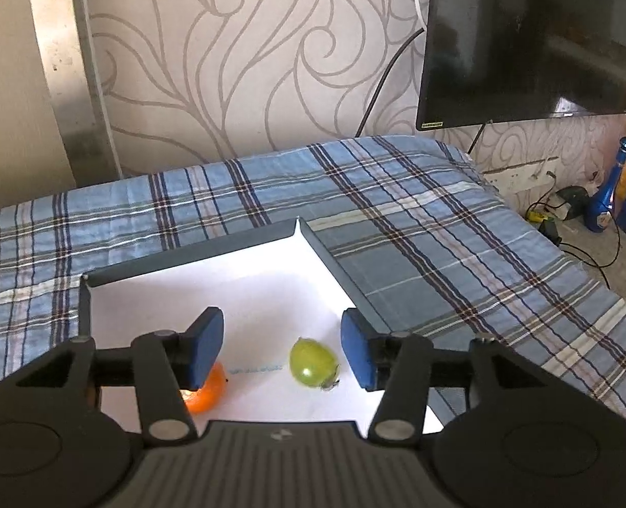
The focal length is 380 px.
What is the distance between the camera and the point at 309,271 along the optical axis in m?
0.289

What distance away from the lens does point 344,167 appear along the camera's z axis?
0.420m

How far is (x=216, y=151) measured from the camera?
1.784 feet

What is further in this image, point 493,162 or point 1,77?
point 493,162

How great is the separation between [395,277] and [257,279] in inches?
4.29

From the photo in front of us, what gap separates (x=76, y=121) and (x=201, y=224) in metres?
0.218

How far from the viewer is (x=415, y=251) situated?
0.326 metres

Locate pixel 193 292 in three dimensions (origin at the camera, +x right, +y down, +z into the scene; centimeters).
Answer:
(-8.8, 2.9, 27.2)

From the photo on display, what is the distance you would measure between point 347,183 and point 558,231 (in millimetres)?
878

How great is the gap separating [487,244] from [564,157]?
88.2 centimetres

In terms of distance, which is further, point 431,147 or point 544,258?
point 431,147

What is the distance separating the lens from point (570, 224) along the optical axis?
98.1cm

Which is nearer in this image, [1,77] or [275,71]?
[1,77]

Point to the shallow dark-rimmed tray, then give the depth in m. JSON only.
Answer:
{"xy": [192, 258], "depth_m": 0.270}

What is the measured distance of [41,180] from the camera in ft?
1.312

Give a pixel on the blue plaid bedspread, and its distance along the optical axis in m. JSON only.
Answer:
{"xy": [412, 233], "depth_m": 0.345}

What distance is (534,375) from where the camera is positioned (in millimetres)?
74

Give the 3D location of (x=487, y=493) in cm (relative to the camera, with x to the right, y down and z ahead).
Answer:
(2.7, 3.7, 4.6)

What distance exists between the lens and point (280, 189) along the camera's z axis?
1.275 ft
